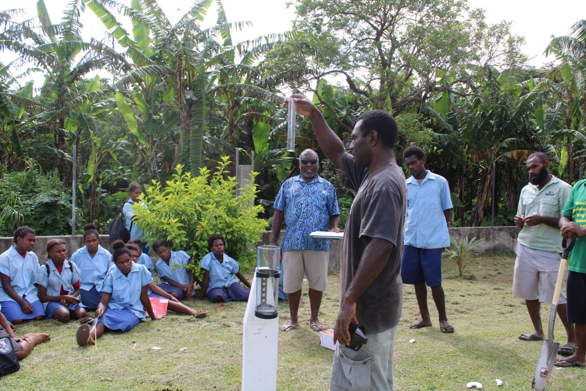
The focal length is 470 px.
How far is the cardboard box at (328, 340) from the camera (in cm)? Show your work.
Edge pixels: (330, 328), (330, 349)
Real size ≈ 19.3 cm
Apparent size = 349 − 328 = 21 px
Depth = focal length × real size / apparent size = 470 × 19.3 / 21 = 432.0 cm
